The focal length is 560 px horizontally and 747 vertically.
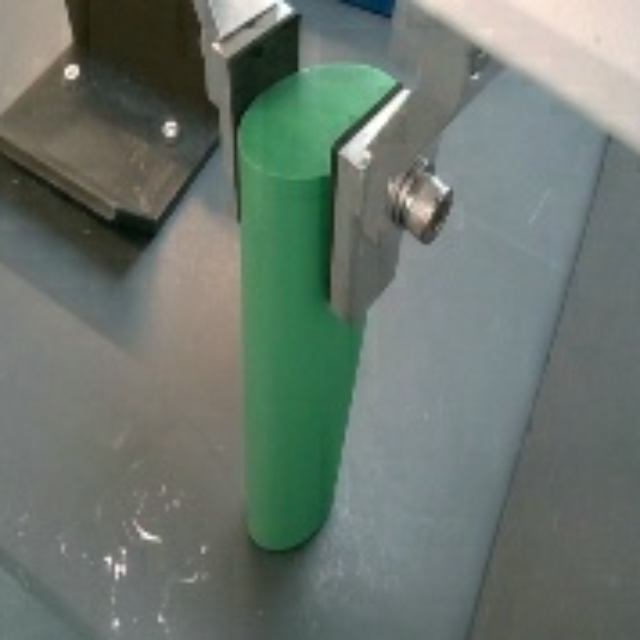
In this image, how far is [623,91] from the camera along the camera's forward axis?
0.071m

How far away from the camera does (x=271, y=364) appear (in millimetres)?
165

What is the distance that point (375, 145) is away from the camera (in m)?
0.115

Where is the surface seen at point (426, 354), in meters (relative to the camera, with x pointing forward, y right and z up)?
(0.289, 0.053, -0.013)

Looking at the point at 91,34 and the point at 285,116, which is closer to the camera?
the point at 285,116

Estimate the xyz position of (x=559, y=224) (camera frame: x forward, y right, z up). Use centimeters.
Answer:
(33.9, 13.9, 4.2)

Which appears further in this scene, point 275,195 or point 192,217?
point 192,217

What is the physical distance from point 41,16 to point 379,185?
0.367 m

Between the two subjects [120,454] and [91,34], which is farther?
[91,34]

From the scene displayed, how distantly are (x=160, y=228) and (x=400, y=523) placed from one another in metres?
0.175

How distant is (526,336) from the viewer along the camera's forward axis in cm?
30.0

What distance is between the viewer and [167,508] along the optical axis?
0.789 ft

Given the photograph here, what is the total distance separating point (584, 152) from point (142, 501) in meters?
0.311

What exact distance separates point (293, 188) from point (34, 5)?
0.360 m

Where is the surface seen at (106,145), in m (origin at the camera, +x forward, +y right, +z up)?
(0.325, -0.126, 0.077)

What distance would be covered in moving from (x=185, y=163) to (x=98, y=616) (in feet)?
0.628

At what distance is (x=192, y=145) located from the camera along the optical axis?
0.331m

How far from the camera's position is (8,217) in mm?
303

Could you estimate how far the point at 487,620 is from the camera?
0.221 m

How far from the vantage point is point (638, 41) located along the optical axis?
0.225 feet

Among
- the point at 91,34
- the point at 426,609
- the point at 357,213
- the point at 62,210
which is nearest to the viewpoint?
the point at 357,213

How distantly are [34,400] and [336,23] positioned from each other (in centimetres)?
28.3

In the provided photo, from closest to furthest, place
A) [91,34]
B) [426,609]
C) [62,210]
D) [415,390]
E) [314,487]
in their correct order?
[314,487] → [426,609] → [415,390] → [62,210] → [91,34]
